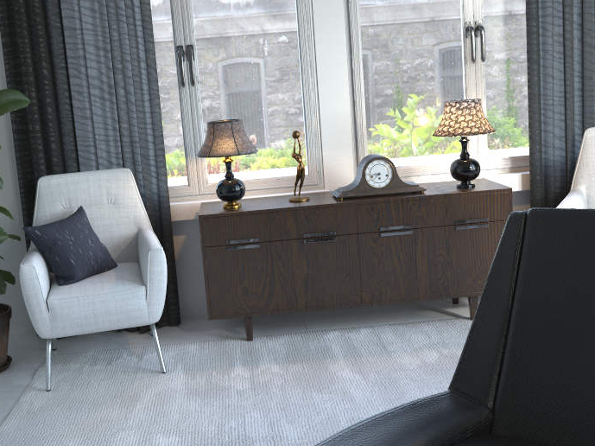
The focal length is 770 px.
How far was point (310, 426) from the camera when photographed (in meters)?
2.59

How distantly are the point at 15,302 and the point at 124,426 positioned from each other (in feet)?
4.76

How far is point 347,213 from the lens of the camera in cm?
341

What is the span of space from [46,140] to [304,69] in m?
1.30

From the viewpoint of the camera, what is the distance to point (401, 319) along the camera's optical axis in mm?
3687

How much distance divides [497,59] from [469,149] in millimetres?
469

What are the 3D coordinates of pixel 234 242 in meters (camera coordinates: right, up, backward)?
(-0.28, -0.09, -3.38)

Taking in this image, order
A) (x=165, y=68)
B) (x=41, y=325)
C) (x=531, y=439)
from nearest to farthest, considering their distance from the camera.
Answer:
(x=531, y=439) < (x=41, y=325) < (x=165, y=68)

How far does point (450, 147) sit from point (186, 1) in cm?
150

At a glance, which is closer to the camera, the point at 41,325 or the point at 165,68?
the point at 41,325

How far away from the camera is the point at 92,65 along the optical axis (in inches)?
139

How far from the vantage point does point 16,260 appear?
12.5ft

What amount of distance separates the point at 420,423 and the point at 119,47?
2487 mm

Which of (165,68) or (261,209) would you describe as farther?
(165,68)

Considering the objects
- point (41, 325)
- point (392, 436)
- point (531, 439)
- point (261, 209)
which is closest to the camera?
point (392, 436)

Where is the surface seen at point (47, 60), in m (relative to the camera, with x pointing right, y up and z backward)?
(-1.17, 0.77, -3.53)

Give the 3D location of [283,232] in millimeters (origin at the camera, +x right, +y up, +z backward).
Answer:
(-62, -44, -3395)

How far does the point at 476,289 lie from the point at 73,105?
2.06m

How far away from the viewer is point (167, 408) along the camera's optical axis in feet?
9.21

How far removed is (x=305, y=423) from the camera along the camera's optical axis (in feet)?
8.58

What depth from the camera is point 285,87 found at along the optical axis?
12.5 ft

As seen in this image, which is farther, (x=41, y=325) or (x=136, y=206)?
(x=136, y=206)

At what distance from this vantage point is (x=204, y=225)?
3.36m
